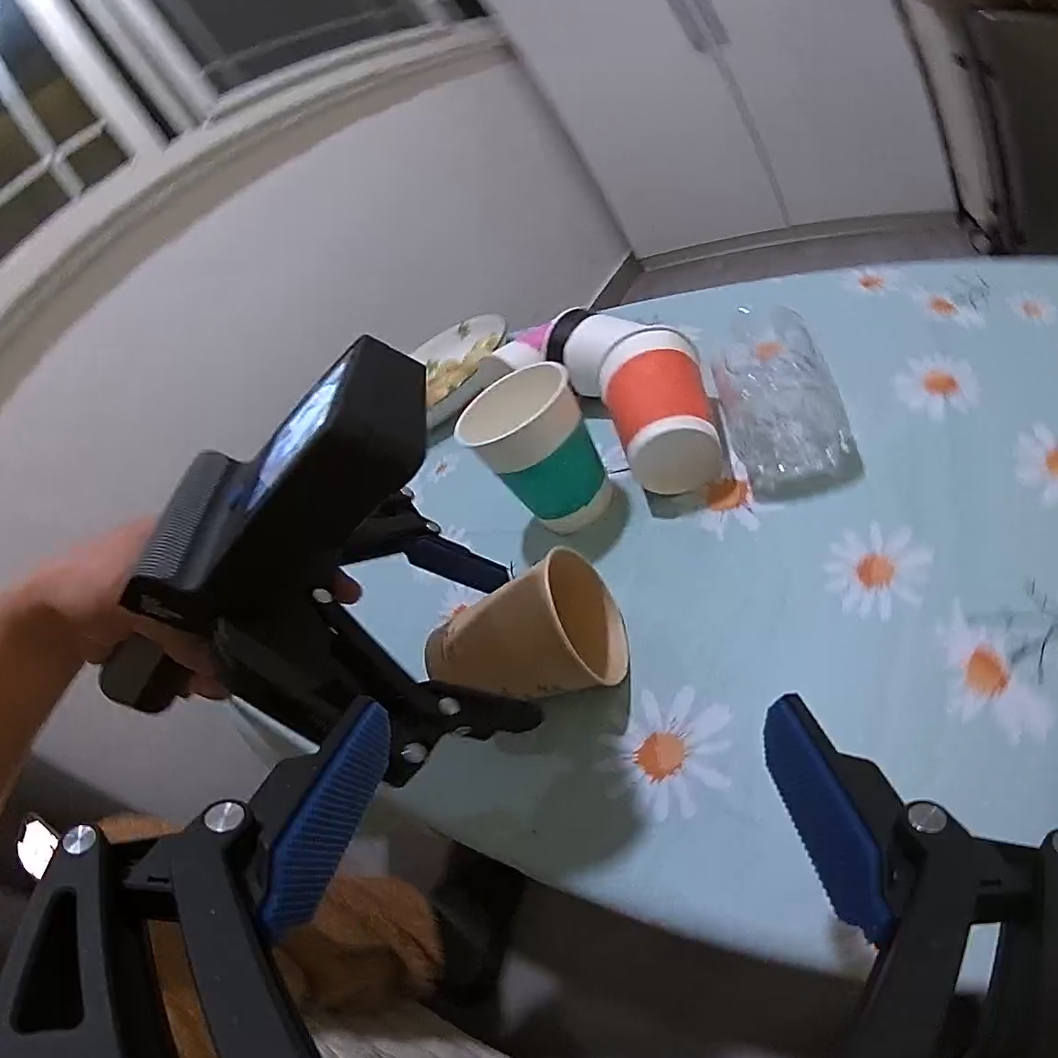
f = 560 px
The cup at (525, 429) is roughly 0.062 m across.
Judging from the image, the cup at (525, 429) is about 0.107 m long.
In this image, the depth of the cup at (525, 429) is roughly 0.301 m.
